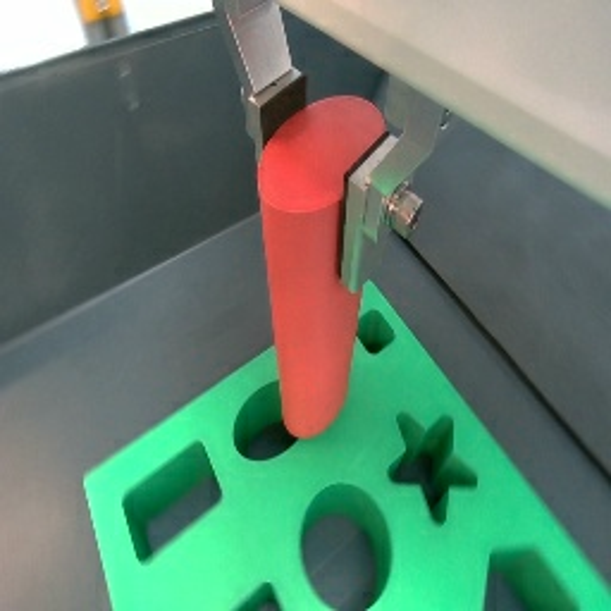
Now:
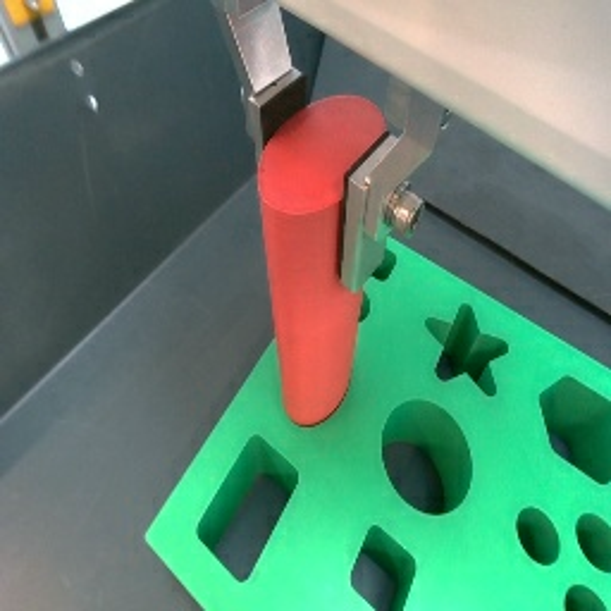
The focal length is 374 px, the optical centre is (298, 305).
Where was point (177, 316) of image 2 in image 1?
[181, 307]
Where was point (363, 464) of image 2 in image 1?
[280, 524]
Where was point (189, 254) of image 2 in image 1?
[210, 254]
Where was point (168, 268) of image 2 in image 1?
[187, 260]
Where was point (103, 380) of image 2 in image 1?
[104, 340]
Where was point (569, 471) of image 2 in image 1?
out of view
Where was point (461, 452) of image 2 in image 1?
[387, 560]
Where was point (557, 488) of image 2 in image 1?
out of view
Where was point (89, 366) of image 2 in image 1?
[97, 323]
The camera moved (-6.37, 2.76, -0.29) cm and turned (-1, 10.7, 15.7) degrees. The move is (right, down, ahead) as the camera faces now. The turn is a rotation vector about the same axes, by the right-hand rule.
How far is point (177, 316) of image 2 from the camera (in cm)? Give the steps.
In image 1: (181, 307)
Lens distortion: small
Without the rotation = (181, 307) rotated by (1, -10.7, -15.7) degrees = (104, 345)
Shift in x = 104 - 177 = -73 px
Pixels from centre = 104 - 298 = -194 px
Depth = (focal length · move right - pixels from centre · move ahead) / shift = (374 · (-6.37) - (-194) · (-0.29)) / (-73) = (-2382.38 - 56.26) / (-73) = -2438.64 / (-73) = 33.4 cm
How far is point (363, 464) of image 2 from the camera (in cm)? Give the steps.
In image 1: (280, 524)
Lens distortion: small, but non-square pixels can throw off triangulation
Estimated depth ≈ 22.0 cm
